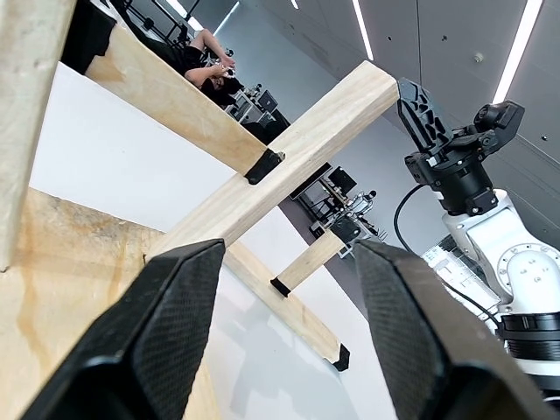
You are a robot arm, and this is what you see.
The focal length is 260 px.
Check whether the surface at x=220, y=249 lies at a greater depth than the surface at x=218, y=153. Write 1 for yes and 0 for no.
=> 0
From the camera's point of view, is the surface at x=185, y=284 or the surface at x=262, y=300 farther away?
=> The surface at x=262, y=300.
What depth would a depth sensor at the camera report for the surface at x=245, y=294?
=> 299 mm.
Guess how far the surface at x=108, y=186 is from the lens.
=> 258 mm.
Estimate the camera's range to the surface at x=70, y=226.
=> 169 mm.
Tell me how far it is between the surface at x=218, y=153 and the surface at x=70, y=226.
=> 107 mm.
